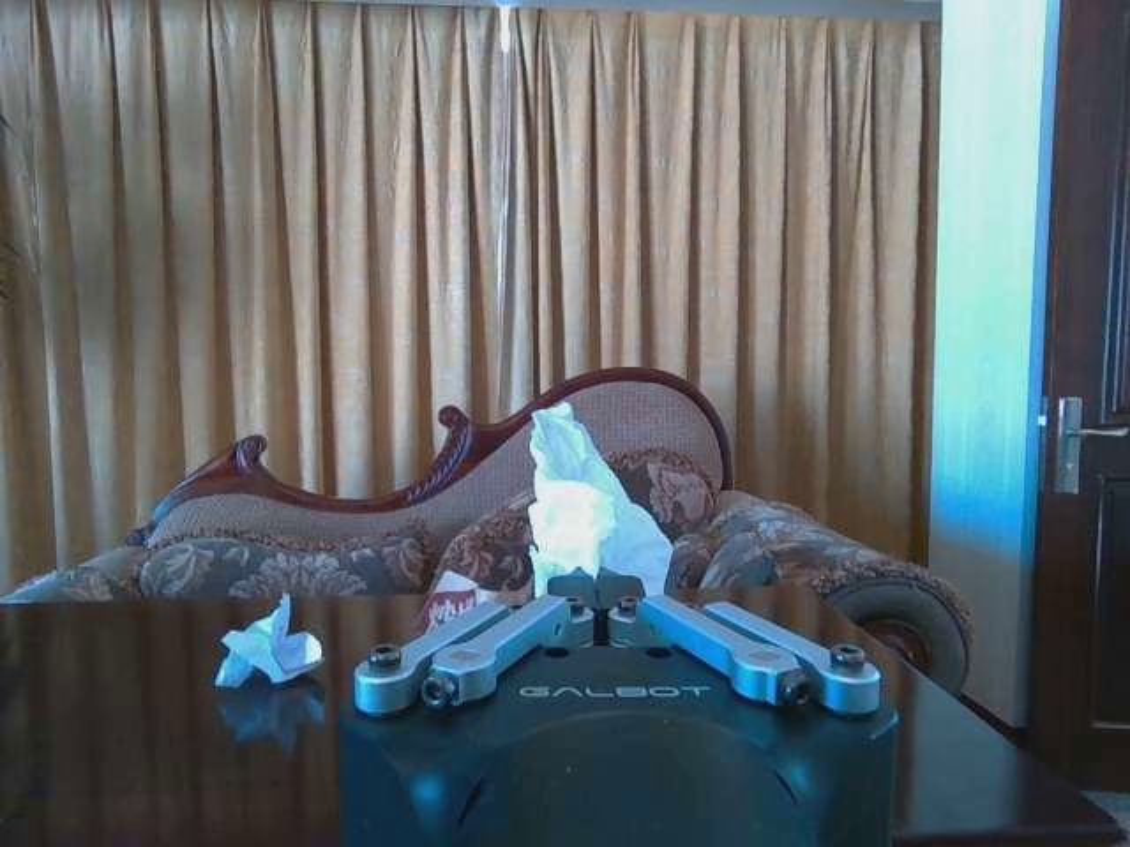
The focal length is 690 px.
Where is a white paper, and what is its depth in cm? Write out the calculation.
Location: (285, 657)
Endpoints: (245, 630), (279, 681)
Size in the image = √((279 − 245)² + (681 − 630)²) = 61 px
True size ≈ 5.1 cm
Distance from the camera = focal length × true size ÷ size in the image = 690 × 5.1 ÷ 61 = 57.7 cm
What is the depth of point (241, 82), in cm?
237.2
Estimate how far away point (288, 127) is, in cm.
239.8
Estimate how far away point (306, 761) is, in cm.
47.1
